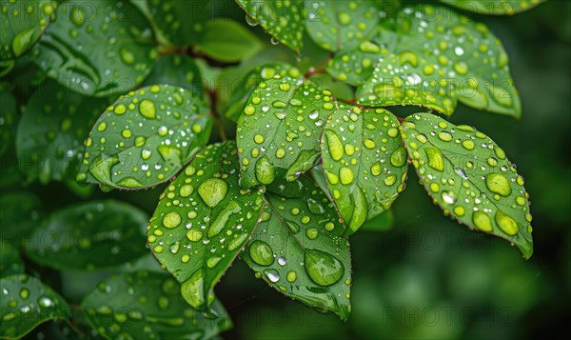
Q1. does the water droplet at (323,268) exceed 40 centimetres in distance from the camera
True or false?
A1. false

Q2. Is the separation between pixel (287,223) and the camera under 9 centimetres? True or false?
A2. false

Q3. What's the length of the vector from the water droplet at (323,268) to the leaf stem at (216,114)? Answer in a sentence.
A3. Taking depth into account, the water droplet at (323,268) and the leaf stem at (216,114) are 6.1 centimetres apart.

